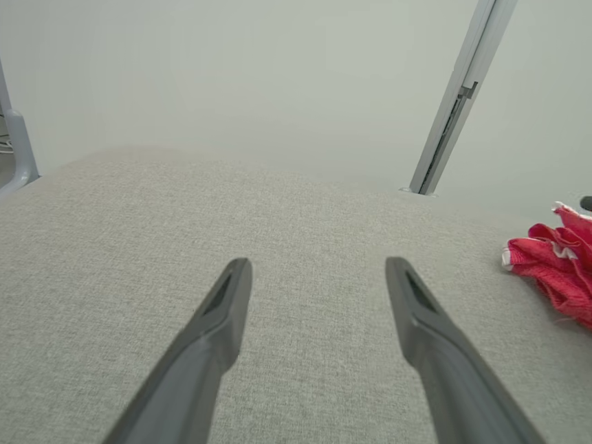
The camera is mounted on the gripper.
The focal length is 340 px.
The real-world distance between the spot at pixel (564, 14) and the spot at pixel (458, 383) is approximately 85.0 cm.
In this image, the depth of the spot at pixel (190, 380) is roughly 6.6 cm.
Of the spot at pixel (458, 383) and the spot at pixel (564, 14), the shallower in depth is the spot at pixel (458, 383).
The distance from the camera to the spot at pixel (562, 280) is 26.5 cm.
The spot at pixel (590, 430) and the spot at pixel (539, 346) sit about 6.4 cm from each other.
